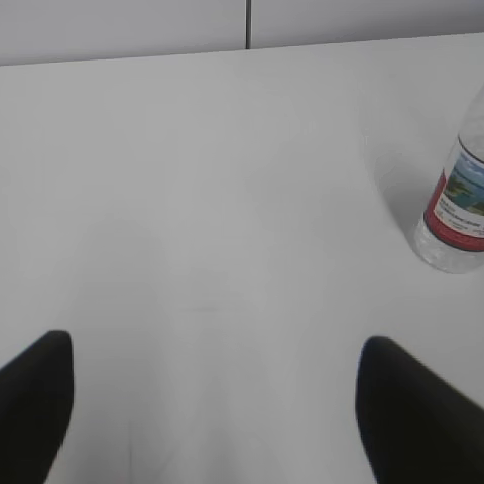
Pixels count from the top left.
### Relative to my fingertips, how far to the side is the bottle? I need it in cm.
right: 19.1 cm

### Along the approach vector, what's the offset from the TCP to the bottle? I need it in cm.
roughly 24.9 cm

